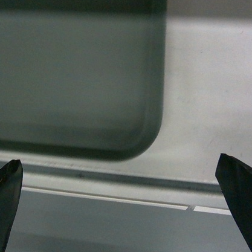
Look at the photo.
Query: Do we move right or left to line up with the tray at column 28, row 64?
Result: left
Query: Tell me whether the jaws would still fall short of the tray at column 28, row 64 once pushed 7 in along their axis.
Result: no
